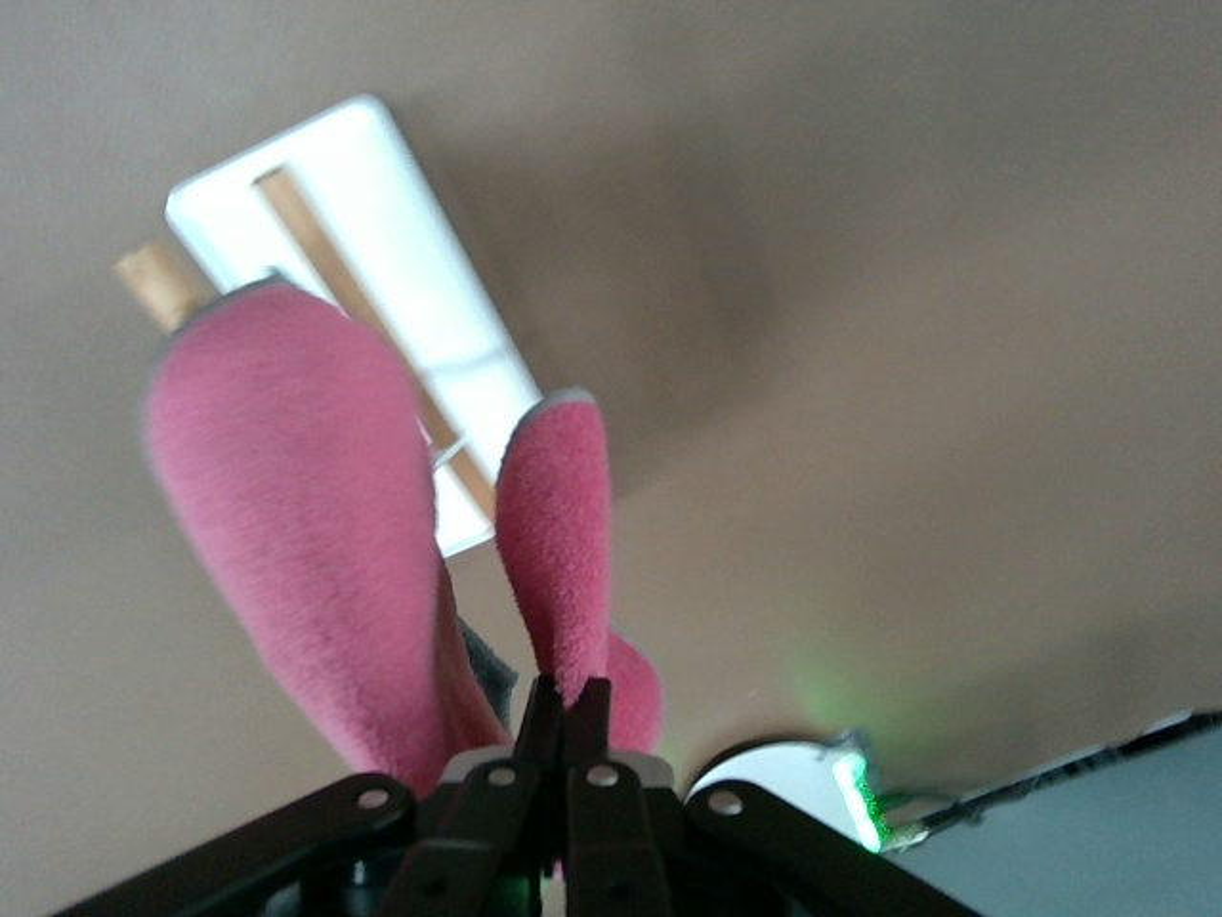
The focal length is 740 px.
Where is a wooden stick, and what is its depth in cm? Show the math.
Pixel: (149, 272)
Edges: (139, 302), (180, 264)
Apparent size = sqrt((180 - 139)^2 + (302 - 264)^2) = 56 px
Real size ≈ 1.7 cm
Depth = focal length * real size / apparent size = 740 * 1.7 / 56 = 22.5 cm
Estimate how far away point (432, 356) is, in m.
0.39
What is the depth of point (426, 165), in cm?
33.8
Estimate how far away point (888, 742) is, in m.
0.68
